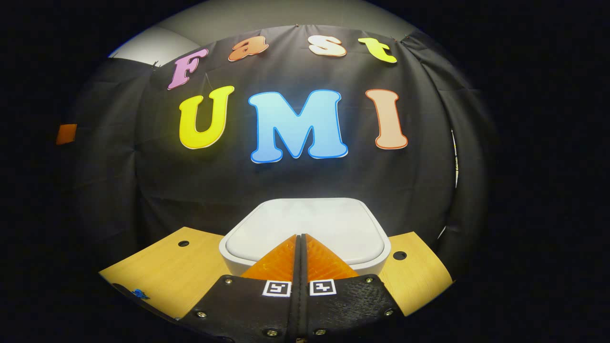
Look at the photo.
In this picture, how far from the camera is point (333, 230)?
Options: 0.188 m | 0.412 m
0.188 m
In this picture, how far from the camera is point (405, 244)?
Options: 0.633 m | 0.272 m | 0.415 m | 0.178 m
0.415 m
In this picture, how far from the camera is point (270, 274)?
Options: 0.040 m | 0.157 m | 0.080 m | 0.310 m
0.080 m
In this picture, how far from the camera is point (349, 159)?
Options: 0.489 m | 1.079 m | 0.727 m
0.489 m
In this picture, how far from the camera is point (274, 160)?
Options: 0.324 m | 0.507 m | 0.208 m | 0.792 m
0.507 m
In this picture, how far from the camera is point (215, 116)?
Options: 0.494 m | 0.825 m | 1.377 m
0.494 m
